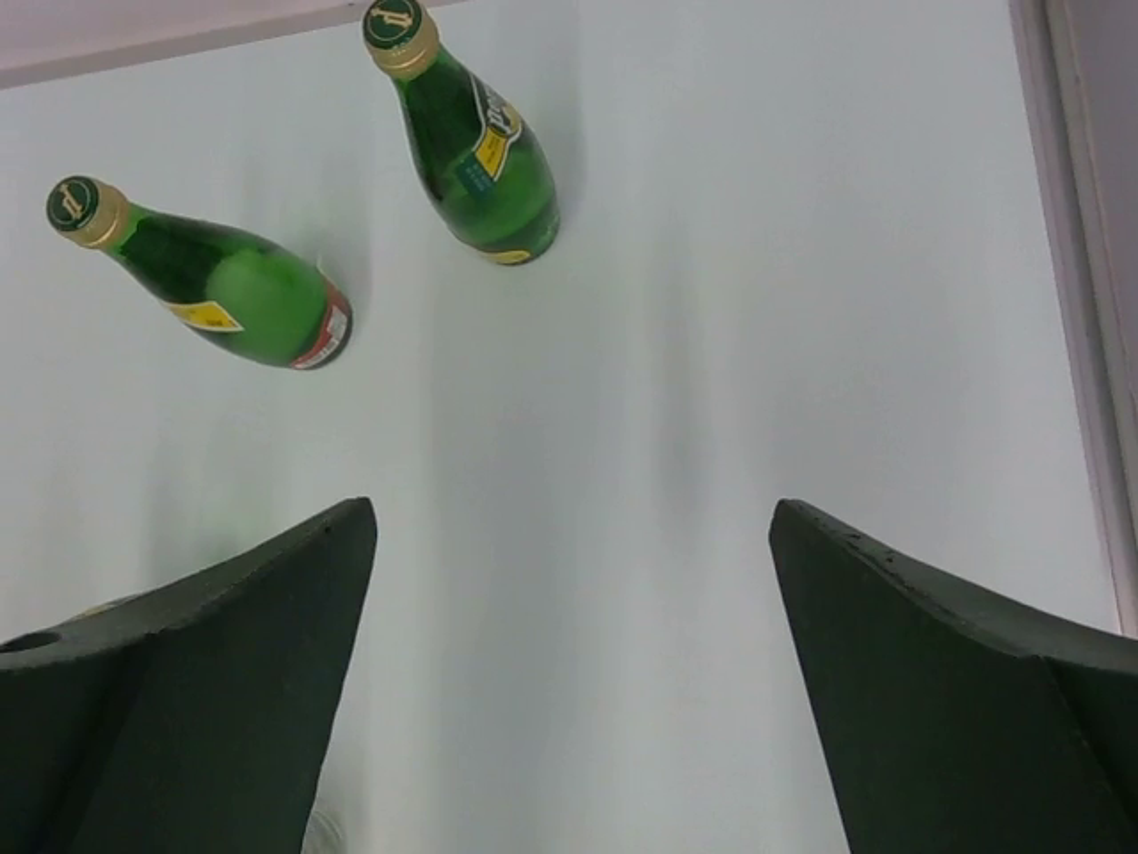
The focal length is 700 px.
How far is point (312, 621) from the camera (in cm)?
11.5
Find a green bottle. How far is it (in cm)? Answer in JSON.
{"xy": [239, 289], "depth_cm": 35.2}
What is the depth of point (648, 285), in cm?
42.3
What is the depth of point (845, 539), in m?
0.11
